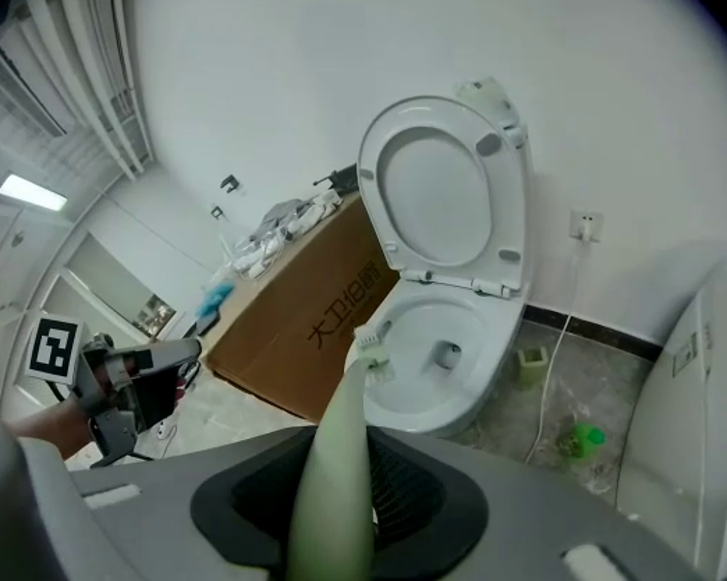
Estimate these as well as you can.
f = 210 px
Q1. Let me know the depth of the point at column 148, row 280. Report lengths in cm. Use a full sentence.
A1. The point at column 148, row 280 sits 226.9 cm from the camera.

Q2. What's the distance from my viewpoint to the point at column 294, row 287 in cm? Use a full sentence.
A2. By my estimate, the point at column 294, row 287 is 54.7 cm from the camera.

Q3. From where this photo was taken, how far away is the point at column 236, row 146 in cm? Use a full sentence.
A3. The point at column 236, row 146 appears at a camera distance of 107.4 cm.

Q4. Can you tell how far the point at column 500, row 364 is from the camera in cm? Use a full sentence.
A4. The range from the camera to the point at column 500, row 364 is 39.0 cm.

